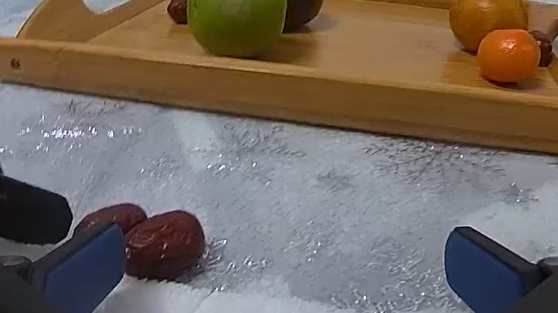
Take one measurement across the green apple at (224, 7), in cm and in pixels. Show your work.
True span ≈ 5.4 cm
Opposite edges: (188, 7), (285, 7)
Span in pixels = 285 - 188 = 97 px
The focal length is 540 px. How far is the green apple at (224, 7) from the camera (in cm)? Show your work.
Depth = focal length × true span / span in pixels = 540 × 5.4 / 97 = 30.1 cm
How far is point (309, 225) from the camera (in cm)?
19.6
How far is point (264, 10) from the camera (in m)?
0.288
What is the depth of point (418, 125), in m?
0.245
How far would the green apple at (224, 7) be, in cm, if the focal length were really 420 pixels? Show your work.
Depth = focal length × true span / span in pixels = 420 × 5.4 / 97 = 23.4 cm
